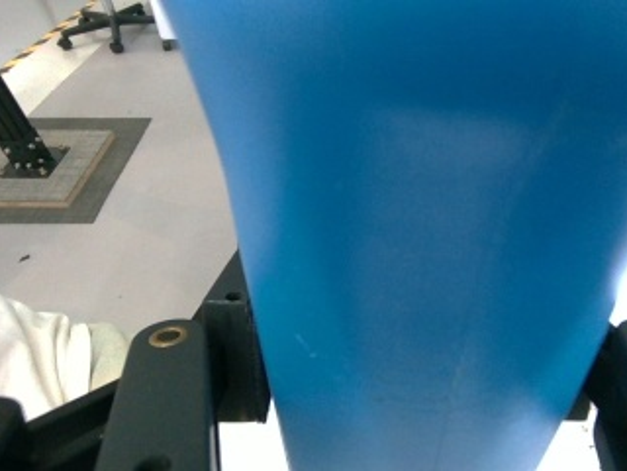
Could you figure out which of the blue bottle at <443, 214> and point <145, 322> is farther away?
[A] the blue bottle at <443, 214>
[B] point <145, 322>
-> [B] point <145, 322>
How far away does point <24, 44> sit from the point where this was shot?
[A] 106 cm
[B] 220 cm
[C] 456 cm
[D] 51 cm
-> [B] 220 cm
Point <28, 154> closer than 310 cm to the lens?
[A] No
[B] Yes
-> [B] Yes
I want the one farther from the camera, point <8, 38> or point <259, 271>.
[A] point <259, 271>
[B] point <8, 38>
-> [B] point <8, 38>
